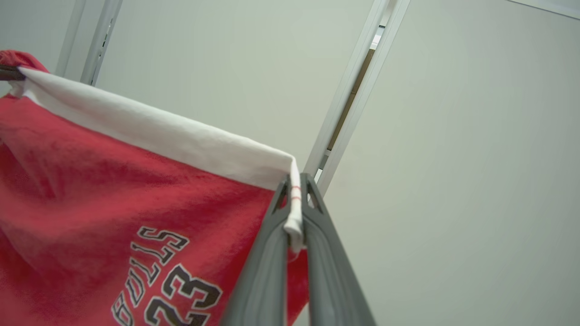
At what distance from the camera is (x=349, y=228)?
591 millimetres

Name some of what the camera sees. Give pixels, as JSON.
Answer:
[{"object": "cloth", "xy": [90, 190]}]

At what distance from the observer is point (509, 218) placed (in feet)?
1.59

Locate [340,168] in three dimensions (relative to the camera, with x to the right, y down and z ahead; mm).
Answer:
(137, 17, 606)

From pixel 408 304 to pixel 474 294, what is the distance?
14.8cm

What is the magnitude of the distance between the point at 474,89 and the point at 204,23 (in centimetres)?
82.9

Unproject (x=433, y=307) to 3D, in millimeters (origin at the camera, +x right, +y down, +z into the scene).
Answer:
(346, 347, 522)

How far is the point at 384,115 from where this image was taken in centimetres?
58.1

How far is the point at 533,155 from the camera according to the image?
0.48 m

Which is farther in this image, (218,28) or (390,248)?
(218,28)

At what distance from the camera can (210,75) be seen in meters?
0.74

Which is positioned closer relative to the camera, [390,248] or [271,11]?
[390,248]

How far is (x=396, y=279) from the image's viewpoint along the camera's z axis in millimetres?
550

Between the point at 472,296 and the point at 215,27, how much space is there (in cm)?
104.3

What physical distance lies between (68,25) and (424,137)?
1.27 metres

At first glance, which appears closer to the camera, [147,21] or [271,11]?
[271,11]

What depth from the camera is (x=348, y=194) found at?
1.956 feet

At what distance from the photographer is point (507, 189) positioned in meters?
0.49
